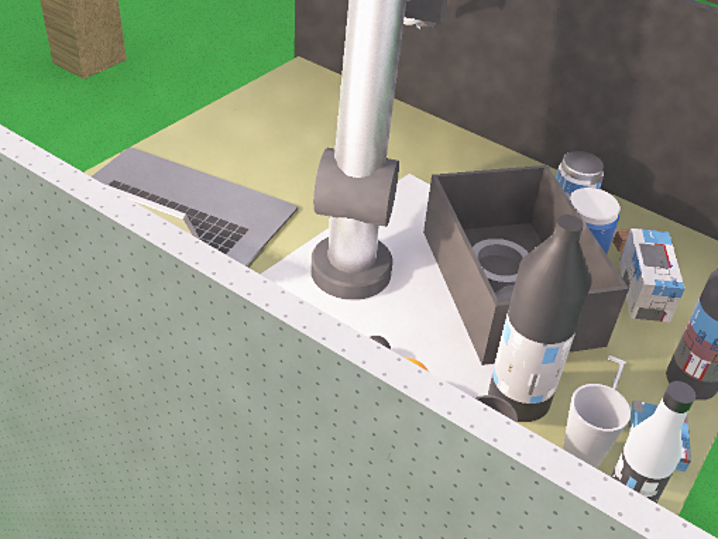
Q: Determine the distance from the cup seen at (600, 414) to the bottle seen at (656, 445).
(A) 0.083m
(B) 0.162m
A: (B)
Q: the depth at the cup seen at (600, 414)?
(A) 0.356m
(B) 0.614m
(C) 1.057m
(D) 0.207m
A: (C)
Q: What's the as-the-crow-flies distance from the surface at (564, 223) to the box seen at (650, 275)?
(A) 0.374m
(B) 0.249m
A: (A)
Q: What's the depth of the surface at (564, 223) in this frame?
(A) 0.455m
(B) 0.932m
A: (B)
